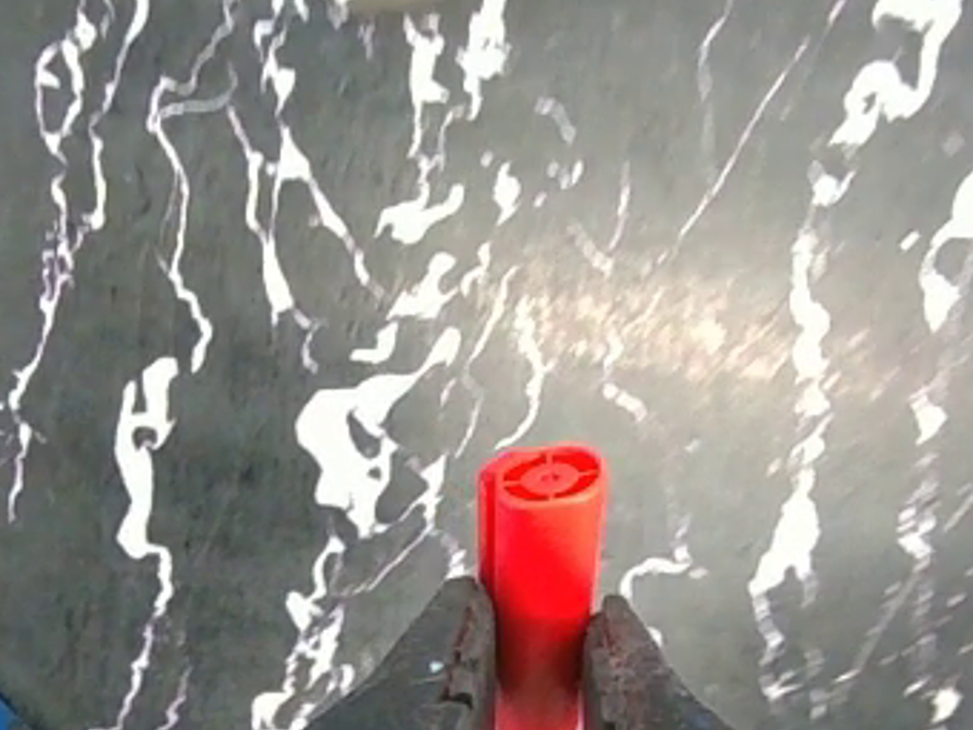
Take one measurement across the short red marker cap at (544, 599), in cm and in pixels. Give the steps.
Actual size ~ 1.1 cm
Opposite edges: (493, 599), (593, 599)
Size in pixels = 593 - 493 = 100 px
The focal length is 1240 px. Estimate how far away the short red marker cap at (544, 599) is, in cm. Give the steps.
Depth = focal length * actual size / size in pixels = 1240 * 1.1 / 100 = 13.6 cm
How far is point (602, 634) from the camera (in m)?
0.124
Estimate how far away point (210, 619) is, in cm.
32.9
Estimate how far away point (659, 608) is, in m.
0.346
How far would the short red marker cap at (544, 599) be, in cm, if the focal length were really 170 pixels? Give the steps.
Depth = focal length * actual size / size in pixels = 170 * 1.1 / 100 = 1.9 cm
